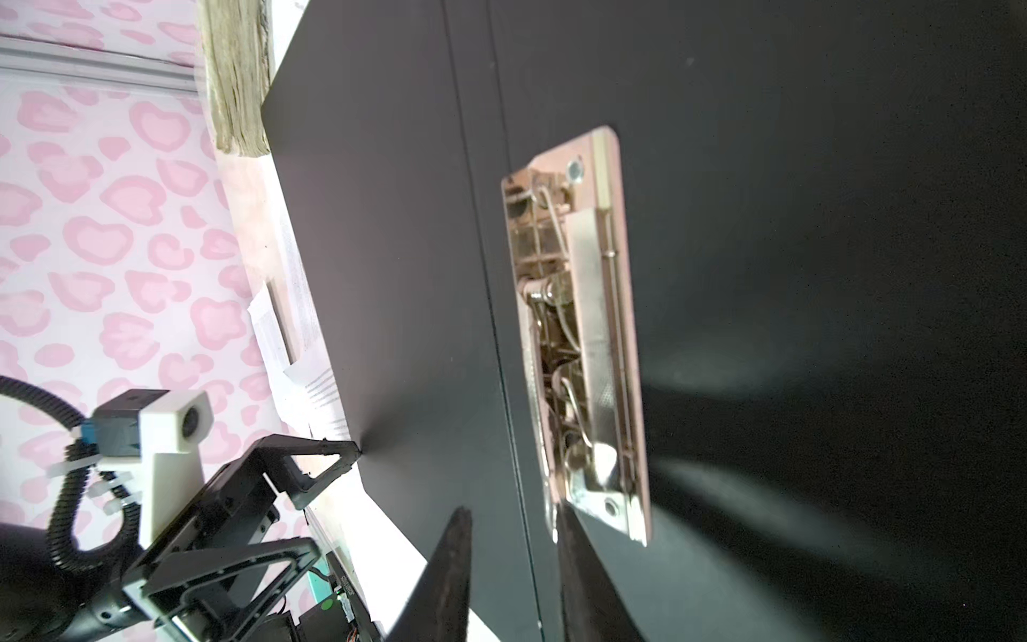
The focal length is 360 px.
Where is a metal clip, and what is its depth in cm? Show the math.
Position in the image: (584, 345)
Edges: (558, 146), (592, 516)
Size in the image = √((592 - 558)² + (516 - 146)²) = 372 px
Actual size ≈ 9.8 cm
Depth = focal length × actual size / size in the image = 360 × 9.8 / 372 = 9.5 cm
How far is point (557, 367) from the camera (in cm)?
10.5
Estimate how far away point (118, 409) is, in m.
0.213
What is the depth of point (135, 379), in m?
0.594
